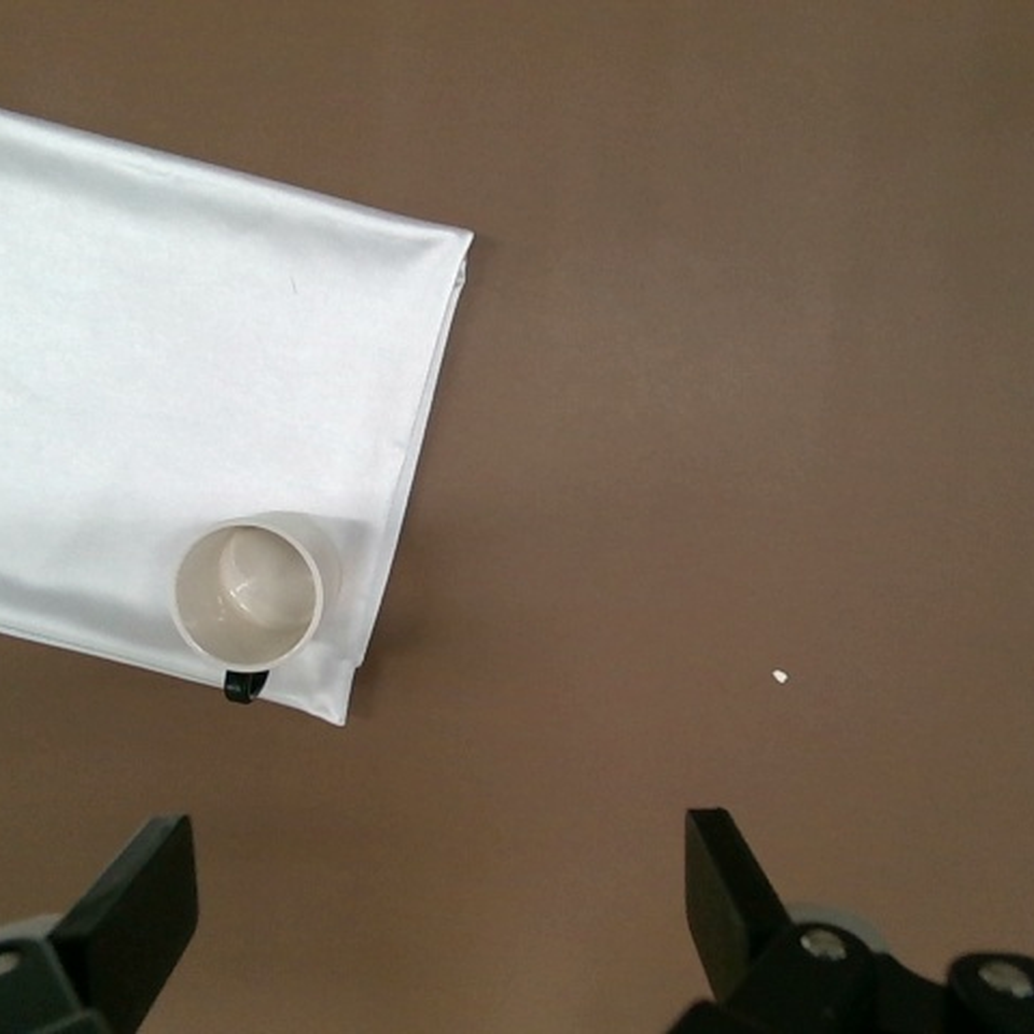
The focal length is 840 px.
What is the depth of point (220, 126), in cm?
56.3
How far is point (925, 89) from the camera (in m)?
0.563
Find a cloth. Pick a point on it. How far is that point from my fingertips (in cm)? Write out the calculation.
Where the fingertips would meet: pixel (443, 823), depth: about 16.4 cm
Cloth: pixel (89, 350), depth: about 57.2 cm
Forward = object depth - fingertip depth = 57.2 - 16.4 = 40.8 cm
Right of the fingertips: about -27.2 cm
Down from the fingertips: about -17.7 cm
Distance = sqrt(forward^2 + right^2 + down^2) = sqrt(40.8^2 + (-27.2)^2 + (-17.7)^2) = 52.1 cm
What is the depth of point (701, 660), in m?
0.603
